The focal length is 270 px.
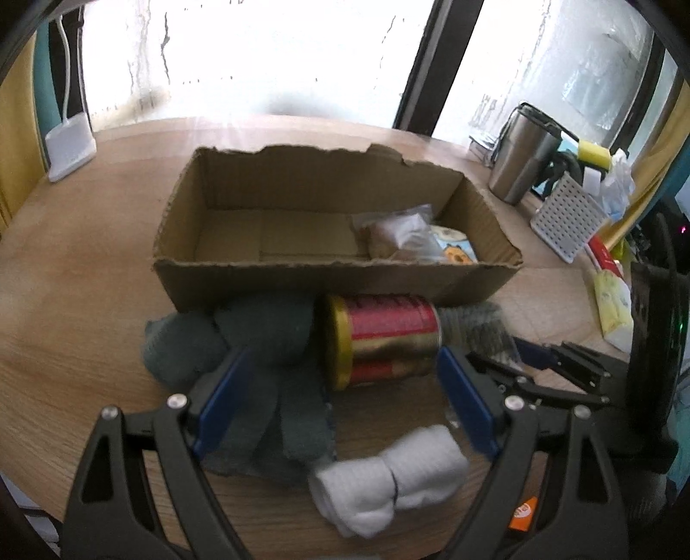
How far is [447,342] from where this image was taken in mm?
164

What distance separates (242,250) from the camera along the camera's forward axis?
0.204 metres

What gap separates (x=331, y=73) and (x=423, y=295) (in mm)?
474

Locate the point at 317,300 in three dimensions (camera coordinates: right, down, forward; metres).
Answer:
(-0.015, 0.012, 0.149)

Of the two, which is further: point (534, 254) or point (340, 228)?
point (534, 254)

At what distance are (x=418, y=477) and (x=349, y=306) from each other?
0.105m

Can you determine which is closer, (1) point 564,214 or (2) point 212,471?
(2) point 212,471

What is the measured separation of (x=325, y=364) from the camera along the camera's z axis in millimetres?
143

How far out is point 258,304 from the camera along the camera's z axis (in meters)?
0.132

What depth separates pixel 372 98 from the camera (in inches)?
18.13

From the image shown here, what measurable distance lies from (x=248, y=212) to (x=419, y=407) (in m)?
0.217

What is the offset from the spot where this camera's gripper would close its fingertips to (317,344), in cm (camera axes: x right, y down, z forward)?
(-1.5, 0.3, 1.7)

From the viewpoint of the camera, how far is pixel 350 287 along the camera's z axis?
0.490 feet

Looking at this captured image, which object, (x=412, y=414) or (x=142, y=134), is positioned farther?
(x=142, y=134)

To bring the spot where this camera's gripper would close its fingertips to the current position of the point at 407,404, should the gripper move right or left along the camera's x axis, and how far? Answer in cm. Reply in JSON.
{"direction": "right", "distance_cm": 4.4}

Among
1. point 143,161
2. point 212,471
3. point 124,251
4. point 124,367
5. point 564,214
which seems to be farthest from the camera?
point 564,214

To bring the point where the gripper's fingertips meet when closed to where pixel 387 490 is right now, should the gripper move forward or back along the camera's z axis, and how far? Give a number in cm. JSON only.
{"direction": "back", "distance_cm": 2.6}

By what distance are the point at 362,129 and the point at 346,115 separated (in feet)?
0.334

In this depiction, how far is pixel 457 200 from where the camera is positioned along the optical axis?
25.4cm

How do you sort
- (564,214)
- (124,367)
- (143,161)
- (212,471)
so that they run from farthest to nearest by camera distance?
(564,214) > (143,161) > (124,367) > (212,471)

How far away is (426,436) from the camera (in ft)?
0.418

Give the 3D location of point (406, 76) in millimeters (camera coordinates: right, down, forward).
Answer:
(130, -423, 420)

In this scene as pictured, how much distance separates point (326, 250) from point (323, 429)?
146mm

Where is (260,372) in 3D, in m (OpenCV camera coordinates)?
(-0.042, 0.048, 0.123)

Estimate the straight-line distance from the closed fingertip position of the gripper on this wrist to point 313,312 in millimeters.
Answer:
29

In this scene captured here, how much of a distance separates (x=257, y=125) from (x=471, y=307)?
403 millimetres

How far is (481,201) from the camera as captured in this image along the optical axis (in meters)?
0.220
